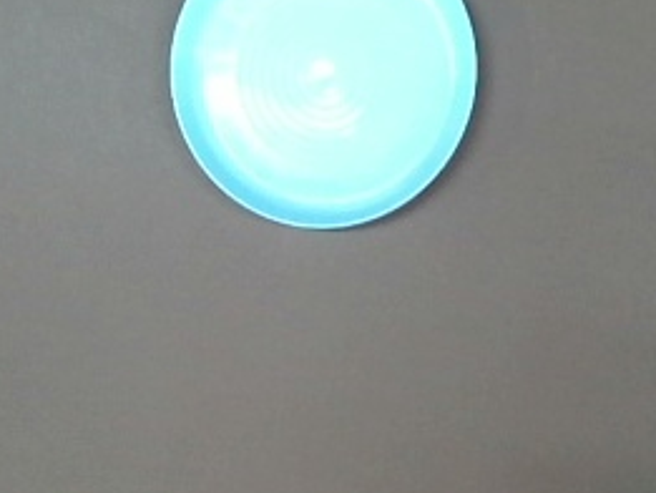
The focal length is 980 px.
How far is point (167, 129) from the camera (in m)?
0.614
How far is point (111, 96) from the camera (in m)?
0.614
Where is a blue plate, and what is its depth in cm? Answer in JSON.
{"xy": [320, 64], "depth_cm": 59.3}
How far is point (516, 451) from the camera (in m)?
0.619
